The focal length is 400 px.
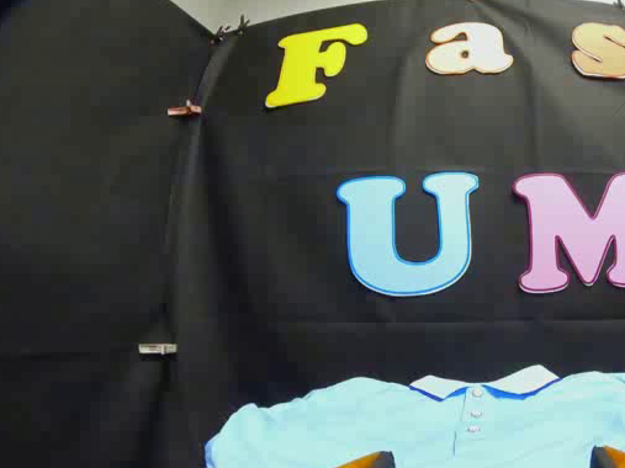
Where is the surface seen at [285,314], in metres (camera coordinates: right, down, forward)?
(-0.072, 0.215, 0.966)

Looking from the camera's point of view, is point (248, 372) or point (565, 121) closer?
point (565, 121)

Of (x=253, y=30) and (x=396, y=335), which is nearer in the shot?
(x=396, y=335)

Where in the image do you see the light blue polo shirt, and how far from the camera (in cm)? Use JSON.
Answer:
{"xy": [486, 447], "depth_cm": 21.4}

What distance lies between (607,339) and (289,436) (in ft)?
2.565

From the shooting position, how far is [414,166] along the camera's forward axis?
0.920 meters

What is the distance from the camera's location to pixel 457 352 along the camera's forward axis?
802 mm

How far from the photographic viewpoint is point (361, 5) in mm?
1109

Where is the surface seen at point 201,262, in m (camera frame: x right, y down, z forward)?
(-0.304, 0.074, 1.059)

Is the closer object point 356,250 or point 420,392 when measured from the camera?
point 420,392

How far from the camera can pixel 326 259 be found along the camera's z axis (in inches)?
37.38

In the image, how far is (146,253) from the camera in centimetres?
101.1

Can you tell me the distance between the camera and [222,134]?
1.120m

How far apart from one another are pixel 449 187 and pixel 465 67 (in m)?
0.403

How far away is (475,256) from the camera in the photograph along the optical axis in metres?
0.830

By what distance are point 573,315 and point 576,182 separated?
0.362m

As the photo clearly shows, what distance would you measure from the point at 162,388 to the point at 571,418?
3.405 feet

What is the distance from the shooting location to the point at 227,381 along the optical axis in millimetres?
992
